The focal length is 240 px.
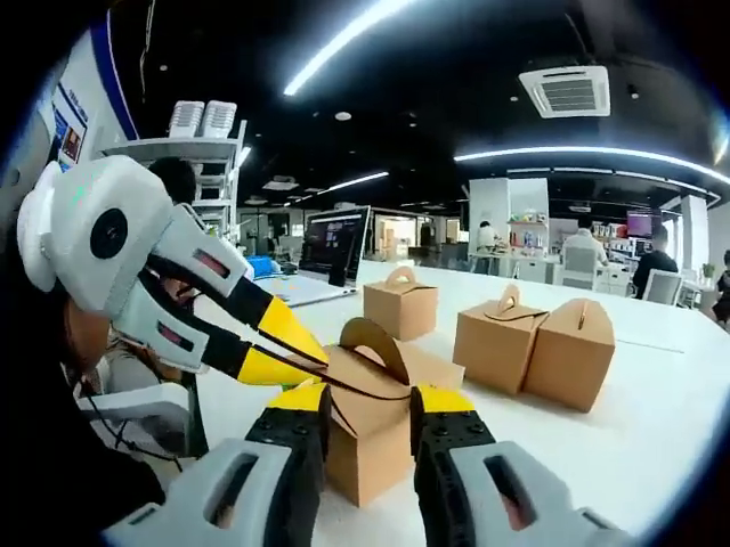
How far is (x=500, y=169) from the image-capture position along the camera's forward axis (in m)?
4.101

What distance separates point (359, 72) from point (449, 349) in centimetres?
273.0

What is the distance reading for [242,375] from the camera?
0.105 m

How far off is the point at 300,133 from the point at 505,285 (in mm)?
3779

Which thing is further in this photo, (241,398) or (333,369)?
(241,398)

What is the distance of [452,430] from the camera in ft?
0.210

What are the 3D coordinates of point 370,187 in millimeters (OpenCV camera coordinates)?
(1, -1942, 5084)

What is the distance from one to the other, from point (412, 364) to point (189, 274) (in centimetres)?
14.3

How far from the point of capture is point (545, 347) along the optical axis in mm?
192

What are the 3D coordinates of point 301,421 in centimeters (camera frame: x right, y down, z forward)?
(-2.4, 5.2, 7.1)

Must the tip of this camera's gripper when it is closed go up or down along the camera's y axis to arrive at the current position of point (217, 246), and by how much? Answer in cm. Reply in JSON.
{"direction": "up", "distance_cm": 7.1}

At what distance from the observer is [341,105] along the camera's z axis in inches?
100.26

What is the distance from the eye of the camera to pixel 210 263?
11.1cm

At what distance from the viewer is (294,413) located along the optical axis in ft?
0.249

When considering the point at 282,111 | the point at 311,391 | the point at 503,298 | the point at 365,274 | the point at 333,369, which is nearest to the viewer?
the point at 311,391

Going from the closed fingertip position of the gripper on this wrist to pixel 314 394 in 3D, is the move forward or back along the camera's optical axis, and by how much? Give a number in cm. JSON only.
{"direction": "back", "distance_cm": 3.6}

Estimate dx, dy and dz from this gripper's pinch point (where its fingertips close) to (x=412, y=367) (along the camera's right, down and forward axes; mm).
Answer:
(15, 2, 9)

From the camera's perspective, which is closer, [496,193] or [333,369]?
[333,369]

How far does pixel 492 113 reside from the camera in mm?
2250

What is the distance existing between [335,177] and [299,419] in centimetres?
534.9

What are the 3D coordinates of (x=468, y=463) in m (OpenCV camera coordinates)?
(0.026, 0.051, 0.045)

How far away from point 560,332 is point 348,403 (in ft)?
0.709

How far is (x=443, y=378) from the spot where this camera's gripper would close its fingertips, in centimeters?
3.7

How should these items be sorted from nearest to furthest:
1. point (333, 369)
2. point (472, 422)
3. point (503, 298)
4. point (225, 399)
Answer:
point (472, 422) → point (333, 369) → point (225, 399) → point (503, 298)

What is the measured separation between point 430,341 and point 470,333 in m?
0.133

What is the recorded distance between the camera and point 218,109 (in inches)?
58.80

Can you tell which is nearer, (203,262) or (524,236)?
(203,262)
